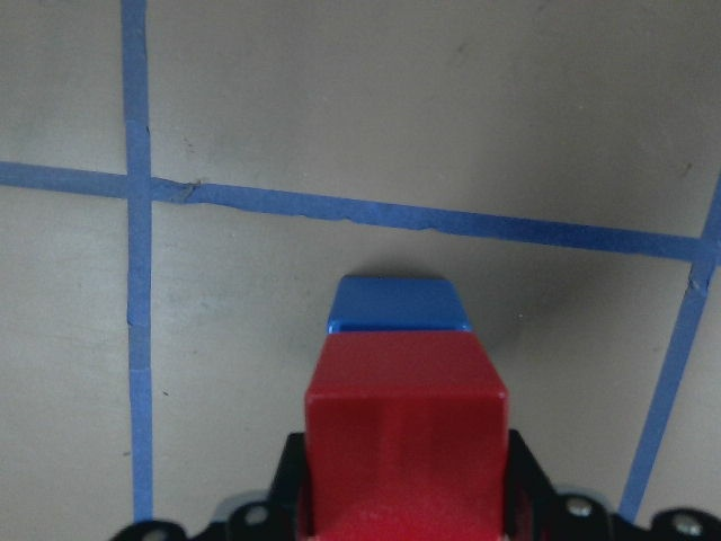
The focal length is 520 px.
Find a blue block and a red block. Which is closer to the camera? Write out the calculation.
Blue block: pixel (368, 303), depth ≈ 19.3 cm
Red block: pixel (407, 408), depth ≈ 14.1 cm
Depths: 14.1 < 19.3
Closer: red block
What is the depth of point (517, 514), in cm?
13.1
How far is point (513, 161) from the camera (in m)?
0.207
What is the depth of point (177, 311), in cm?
23.1
